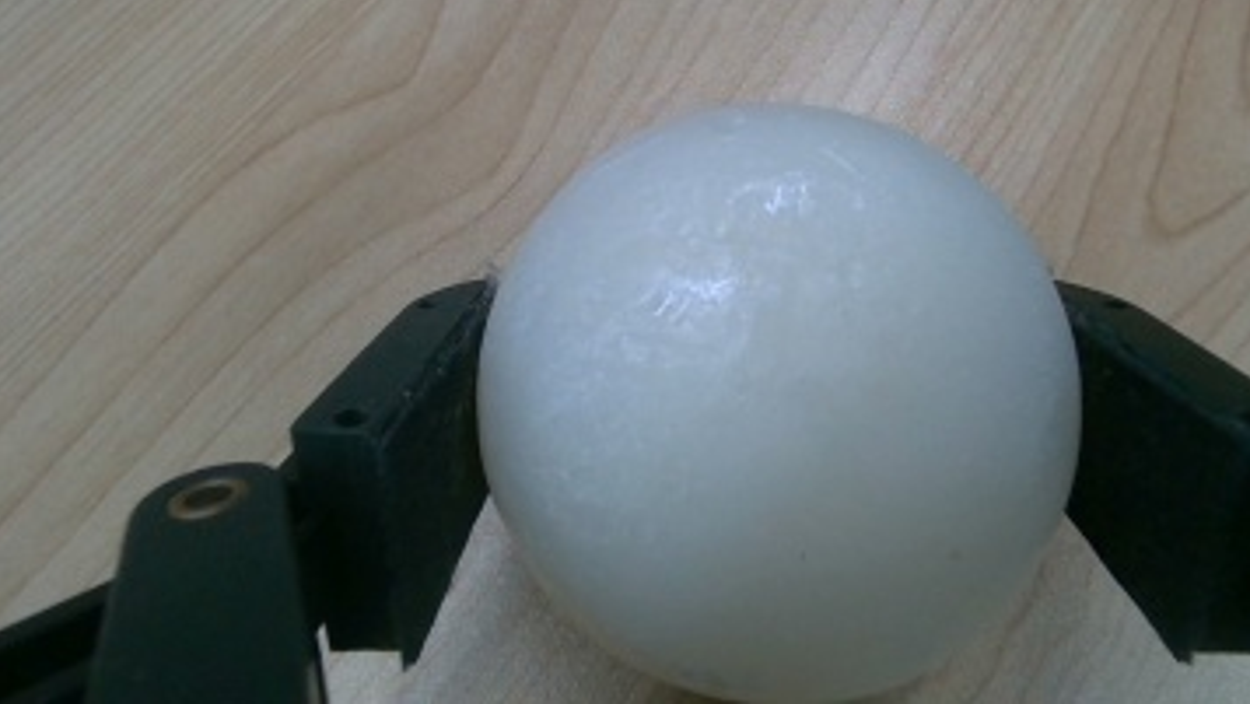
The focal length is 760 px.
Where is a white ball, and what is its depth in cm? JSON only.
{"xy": [779, 397], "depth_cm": 6.6}
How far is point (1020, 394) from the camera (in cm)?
7.1
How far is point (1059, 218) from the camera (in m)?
0.119
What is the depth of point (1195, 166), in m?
0.119
